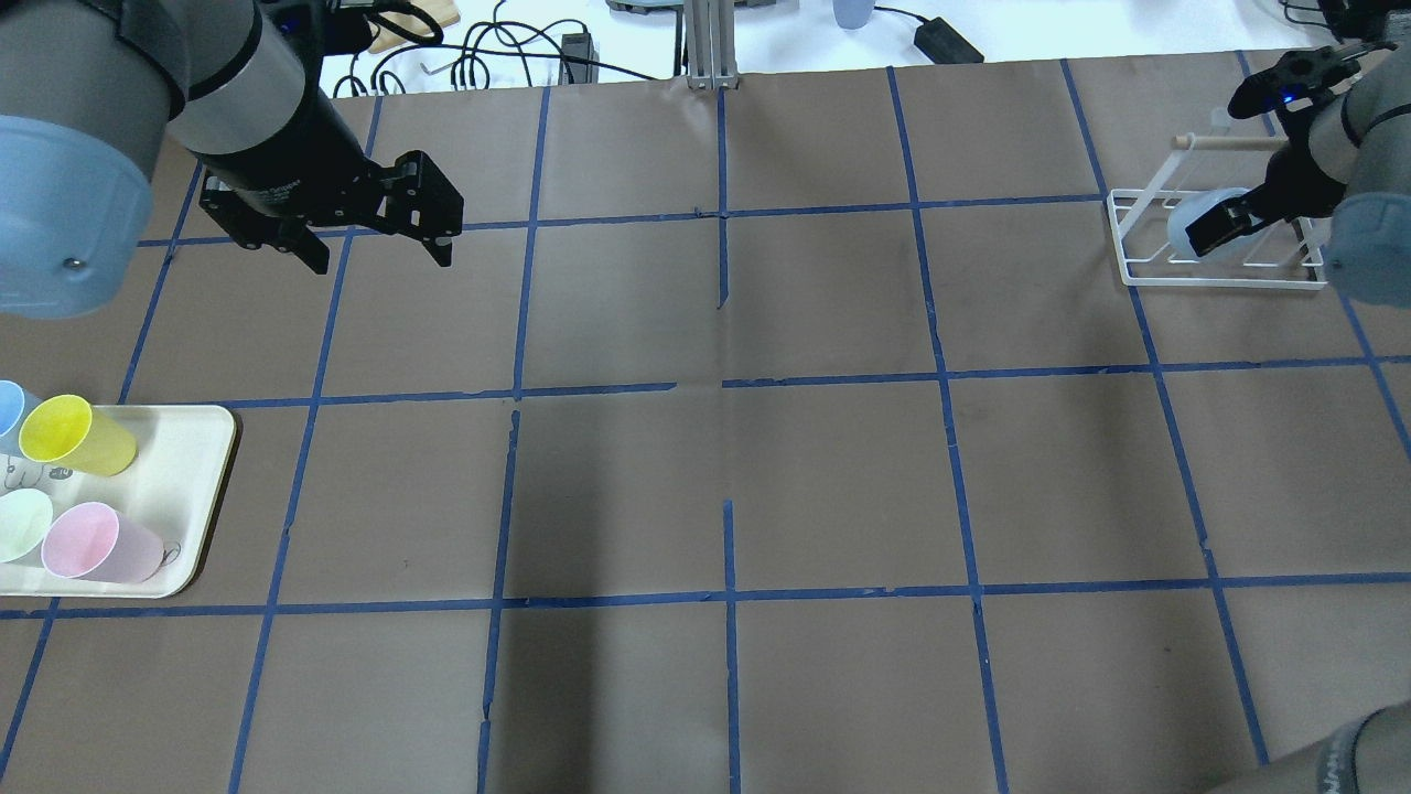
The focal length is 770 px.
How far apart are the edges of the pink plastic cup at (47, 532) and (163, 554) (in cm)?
10.2
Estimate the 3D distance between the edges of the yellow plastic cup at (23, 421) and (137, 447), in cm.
10.4
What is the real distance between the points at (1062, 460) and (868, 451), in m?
0.207
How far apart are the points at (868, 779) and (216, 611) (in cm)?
68.0
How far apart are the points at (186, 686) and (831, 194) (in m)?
0.901
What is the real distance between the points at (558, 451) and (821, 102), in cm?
59.1
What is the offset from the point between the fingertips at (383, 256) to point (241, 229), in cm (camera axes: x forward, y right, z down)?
-6.4, -6.5, -0.6
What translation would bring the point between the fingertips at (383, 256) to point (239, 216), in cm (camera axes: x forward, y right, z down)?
-7.1, -6.1, -1.2
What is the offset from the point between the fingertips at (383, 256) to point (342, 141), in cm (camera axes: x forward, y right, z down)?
-12.8, 3.1, -4.2
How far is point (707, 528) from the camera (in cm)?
81.7
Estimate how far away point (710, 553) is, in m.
0.805
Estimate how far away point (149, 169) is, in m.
0.292
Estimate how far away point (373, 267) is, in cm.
98.4
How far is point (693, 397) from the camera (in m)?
0.878
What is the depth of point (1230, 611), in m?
0.755
